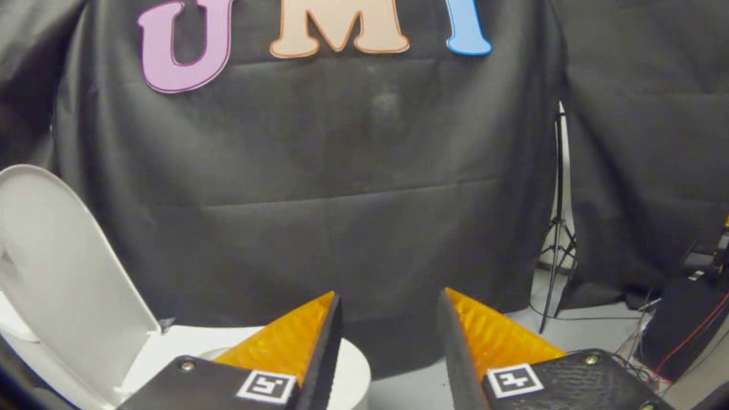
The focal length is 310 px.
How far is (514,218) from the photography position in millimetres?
842

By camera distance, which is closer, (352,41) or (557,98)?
(352,41)

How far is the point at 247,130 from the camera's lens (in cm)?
68.6

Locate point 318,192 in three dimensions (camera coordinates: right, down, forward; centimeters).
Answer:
(-10.9, -3.3, 73.6)

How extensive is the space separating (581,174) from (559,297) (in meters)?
0.501

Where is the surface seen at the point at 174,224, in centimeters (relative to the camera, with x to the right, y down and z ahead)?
(-48.1, 6.6, 68.8)

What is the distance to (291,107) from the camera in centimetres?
69.0

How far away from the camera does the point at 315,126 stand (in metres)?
0.709

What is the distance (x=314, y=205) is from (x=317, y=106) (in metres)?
0.270

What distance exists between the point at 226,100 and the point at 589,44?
1.209 m

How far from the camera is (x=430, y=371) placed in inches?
31.46

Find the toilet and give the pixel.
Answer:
[344,393]

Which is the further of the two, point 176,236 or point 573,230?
point 573,230

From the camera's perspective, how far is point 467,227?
0.799m

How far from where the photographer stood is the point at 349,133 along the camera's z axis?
727mm

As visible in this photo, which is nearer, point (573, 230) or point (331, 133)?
point (331, 133)

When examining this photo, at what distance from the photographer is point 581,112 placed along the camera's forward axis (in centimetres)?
84.1

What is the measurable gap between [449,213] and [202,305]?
73.1 cm
